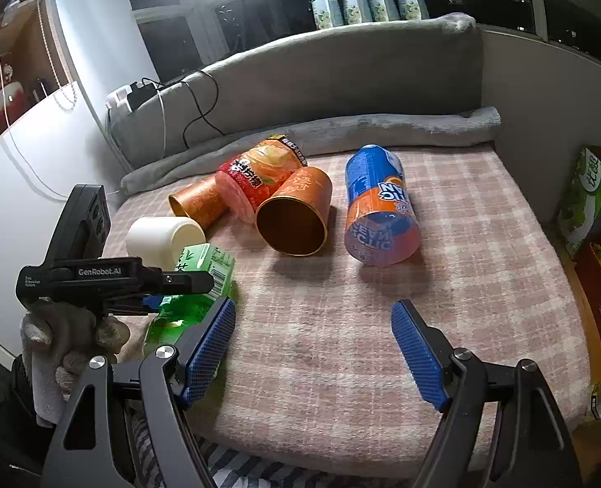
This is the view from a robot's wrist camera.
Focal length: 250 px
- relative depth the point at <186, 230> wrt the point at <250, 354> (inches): 3
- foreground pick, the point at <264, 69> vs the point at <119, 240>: point at <264, 69>
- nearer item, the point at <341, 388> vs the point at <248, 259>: point at <341, 388>
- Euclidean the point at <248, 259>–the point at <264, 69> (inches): 12
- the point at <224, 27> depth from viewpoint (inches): 34
